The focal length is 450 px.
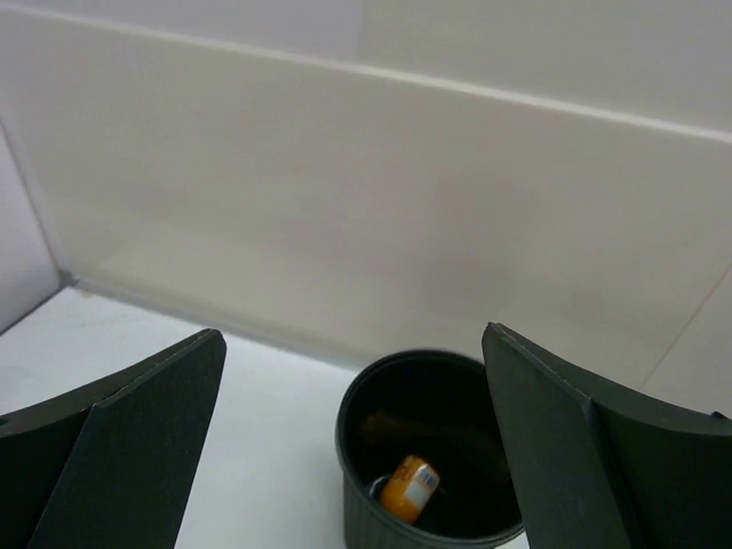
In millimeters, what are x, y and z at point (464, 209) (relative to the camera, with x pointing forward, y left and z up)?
(664, -142, 100)

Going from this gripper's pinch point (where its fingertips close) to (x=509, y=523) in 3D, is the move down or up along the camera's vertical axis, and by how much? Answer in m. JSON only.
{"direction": "down", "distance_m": 0.251}

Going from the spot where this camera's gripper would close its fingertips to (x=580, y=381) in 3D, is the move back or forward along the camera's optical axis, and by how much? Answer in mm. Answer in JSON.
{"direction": "back", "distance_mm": 56}

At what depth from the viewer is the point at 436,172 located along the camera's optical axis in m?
0.644

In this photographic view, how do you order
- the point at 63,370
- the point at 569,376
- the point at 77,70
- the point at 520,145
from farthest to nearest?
1. the point at 63,370
2. the point at 77,70
3. the point at 520,145
4. the point at 569,376

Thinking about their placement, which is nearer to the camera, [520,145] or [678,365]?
[520,145]

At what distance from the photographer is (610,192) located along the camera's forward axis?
59.1 cm

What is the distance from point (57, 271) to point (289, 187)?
0.699 m

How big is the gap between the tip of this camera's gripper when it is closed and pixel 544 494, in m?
0.073

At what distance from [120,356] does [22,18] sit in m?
0.579

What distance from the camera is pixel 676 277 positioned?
62.9 centimetres

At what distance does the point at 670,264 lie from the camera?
2.039 ft

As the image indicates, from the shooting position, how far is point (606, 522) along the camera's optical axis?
2.90 inches

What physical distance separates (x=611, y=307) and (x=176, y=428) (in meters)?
0.709

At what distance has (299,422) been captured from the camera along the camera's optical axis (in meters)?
0.783

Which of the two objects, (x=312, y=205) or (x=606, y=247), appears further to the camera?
(x=312, y=205)

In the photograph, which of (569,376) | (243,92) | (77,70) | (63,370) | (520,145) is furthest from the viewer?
(63,370)

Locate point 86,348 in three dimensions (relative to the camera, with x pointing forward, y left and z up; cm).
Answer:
(86.1, 54.2, -13.6)

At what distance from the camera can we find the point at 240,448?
0.733 metres

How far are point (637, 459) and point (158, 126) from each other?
82.4cm

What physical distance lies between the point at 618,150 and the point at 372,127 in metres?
0.320

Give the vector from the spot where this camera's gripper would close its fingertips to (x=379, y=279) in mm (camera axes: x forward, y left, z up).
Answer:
(635, -24, 16)

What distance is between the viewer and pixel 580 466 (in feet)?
0.266

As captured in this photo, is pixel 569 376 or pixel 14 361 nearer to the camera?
pixel 569 376

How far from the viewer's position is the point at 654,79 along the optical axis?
0.507 m

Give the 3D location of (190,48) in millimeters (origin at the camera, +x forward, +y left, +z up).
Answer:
(646, 257, 331)

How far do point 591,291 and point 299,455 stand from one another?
52.8 centimetres
